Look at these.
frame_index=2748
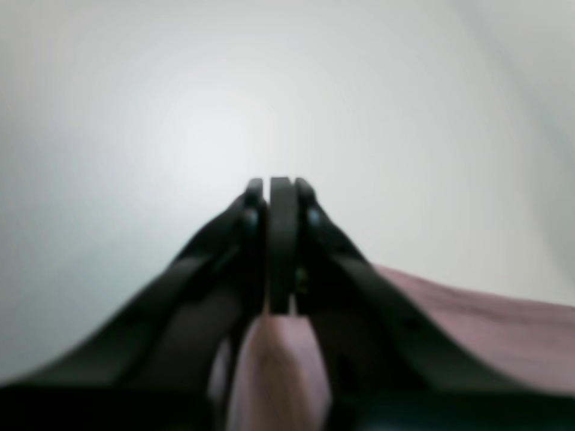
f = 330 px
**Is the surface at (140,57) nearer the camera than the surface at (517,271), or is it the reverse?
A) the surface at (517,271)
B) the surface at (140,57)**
B)

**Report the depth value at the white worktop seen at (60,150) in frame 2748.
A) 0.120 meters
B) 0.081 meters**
A)

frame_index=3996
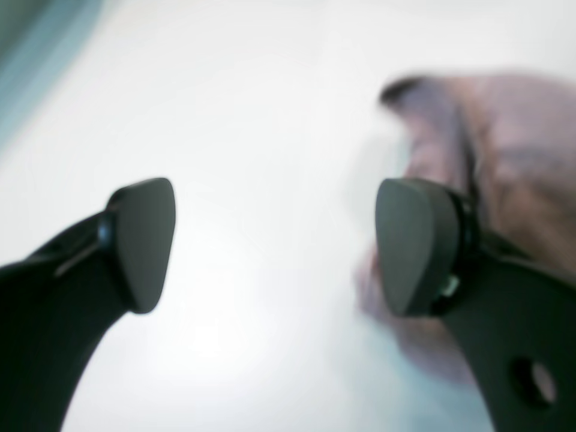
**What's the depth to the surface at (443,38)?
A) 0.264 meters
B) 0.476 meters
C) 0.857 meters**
A)

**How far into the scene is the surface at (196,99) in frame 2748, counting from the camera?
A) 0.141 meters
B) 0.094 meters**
A)

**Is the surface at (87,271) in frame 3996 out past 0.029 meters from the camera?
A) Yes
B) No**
A)

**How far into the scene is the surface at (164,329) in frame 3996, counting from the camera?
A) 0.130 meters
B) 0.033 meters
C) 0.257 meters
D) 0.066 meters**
C)

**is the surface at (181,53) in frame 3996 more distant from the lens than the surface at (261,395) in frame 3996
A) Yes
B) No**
A)

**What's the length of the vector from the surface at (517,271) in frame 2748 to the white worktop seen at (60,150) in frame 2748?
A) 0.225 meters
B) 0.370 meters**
A)

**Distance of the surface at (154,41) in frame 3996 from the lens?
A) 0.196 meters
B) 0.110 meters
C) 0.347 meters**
C)

